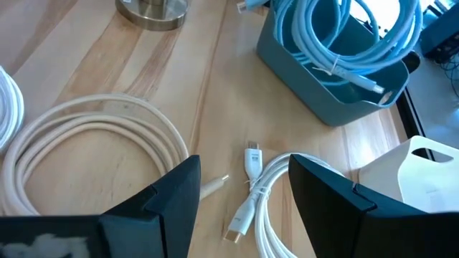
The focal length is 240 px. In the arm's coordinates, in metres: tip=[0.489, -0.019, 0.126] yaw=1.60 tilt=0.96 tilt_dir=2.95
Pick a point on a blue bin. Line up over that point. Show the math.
Blue bin: at (341, 103)
Spot straight below the gripper: (196, 224)
Offset right in the image ≈ 0.165 m
Offset up in the image ≈ 0.143 m
Image right, in the arm's axes = (cos(yaw), sin(yaw)) = (cos(1.60), sin(1.60)) = (-0.029, 1.000)
Image up, in the arm's axes = (-sin(yaw), cos(yaw)) = (-1.000, -0.029)
Move = offset right × image right + offset up × image up = 0.165 × (-0.029, 1.000) + 0.143 × (-1.000, -0.029) = (-0.148, 0.161) m
Goal = tip + move = (0.489, -0.019) + (-0.148, 0.161) = (0.341, 0.142) m
Length of the move = √((-0.148)² + 0.161²) = 0.219 m
Lined up before the move (within 0.02 m)? 0.219 ≥ 0.02, so no
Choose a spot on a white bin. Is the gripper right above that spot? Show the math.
White bin: at (417, 180)
Spot straight below the gripper: (196, 224)
Offset right in the image ≈ 0.300 m
Offset up in the image ≈ 0.070 m
Image right, in the arm's axes = (cos(yaw), sin(yaw)) = (cos(1.60), sin(1.60)) = (-0.029, 1.000)
Image up, in the arm's axes = (-sin(yaw), cos(yaw)) = (-1.000, -0.029)
Move = offset right × image right + offset up × image up = 0.300 × (-0.029, 1.000) + 0.070 × (-1.000, -0.029) = (-0.079, 0.298) m
Goal = tip + move = (0.489, -0.019) + (-0.079, 0.298) = (0.410, 0.279) m
Length of the move = √((-0.079)² + 0.298²) = 0.308 m
Lined up (within 0.02 m)? 0.308 ≥ 0.02, so no
